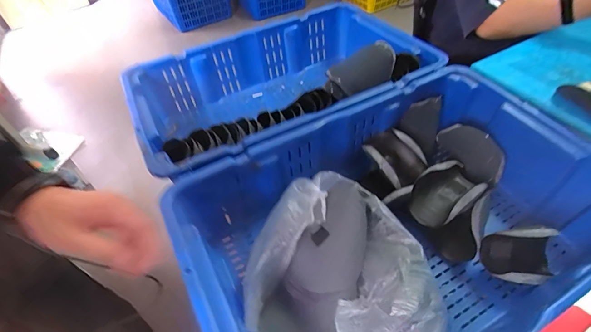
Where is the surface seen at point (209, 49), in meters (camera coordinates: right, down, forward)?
(-0.239, -0.324, 0.907)

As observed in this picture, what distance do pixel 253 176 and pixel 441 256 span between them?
1.219ft

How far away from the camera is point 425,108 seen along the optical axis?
69.6 cm

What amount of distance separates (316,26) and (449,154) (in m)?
0.567

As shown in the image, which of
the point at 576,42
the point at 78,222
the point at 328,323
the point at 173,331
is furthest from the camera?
the point at 173,331

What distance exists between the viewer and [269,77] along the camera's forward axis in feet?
3.298

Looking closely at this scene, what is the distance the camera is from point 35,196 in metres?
0.353

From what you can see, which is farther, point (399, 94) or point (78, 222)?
point (399, 94)

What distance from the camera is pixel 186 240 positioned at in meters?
0.474

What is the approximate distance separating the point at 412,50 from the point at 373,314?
637 millimetres

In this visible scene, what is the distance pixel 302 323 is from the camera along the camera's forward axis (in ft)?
1.573

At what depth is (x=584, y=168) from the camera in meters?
0.576

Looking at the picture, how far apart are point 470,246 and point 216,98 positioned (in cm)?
75.9

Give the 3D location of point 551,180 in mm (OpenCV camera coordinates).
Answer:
(498, 29, 635)

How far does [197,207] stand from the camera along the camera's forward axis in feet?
1.962

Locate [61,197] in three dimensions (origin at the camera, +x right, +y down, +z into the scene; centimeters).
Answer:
(-25.3, 3.5, 35.4)

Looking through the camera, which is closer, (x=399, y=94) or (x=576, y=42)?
(x=399, y=94)

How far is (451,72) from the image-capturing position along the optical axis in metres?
0.707

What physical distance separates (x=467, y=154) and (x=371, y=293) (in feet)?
1.347

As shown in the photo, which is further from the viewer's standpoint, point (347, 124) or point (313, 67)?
point (313, 67)

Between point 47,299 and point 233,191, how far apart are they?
1.167 ft

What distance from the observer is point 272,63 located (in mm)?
1003

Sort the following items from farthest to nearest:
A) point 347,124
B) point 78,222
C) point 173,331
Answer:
1. point 173,331
2. point 347,124
3. point 78,222
